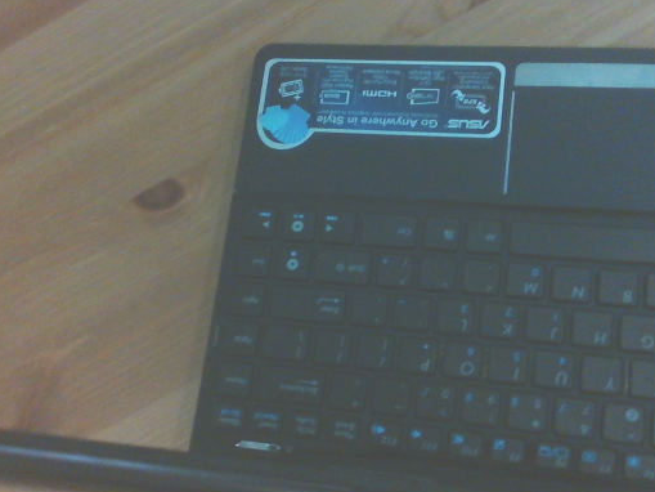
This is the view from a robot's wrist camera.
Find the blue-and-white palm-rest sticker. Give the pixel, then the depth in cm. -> (378, 99), 34.7 cm
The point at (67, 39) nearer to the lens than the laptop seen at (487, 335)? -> No
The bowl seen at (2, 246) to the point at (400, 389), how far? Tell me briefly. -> I can't tell, because I don't see any bowl.
